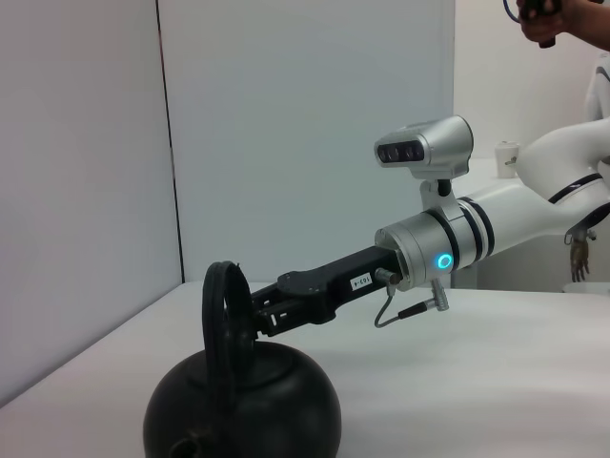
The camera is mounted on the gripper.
Prompt: How far off is the handle at pixel (224, 330) from whoever took this picture (centimeters)? Leave out the unit.
Response: 36.1

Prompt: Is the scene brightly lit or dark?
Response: Brightly lit

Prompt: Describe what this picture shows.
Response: A white and silver robot arm reaches its black gripper toward a round black object with a tall handle, with a white surface and pale panels behind it.

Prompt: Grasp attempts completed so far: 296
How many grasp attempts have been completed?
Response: 296 grasp attempts

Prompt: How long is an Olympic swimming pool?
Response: An Olympic swimming pool is 50 metres long.

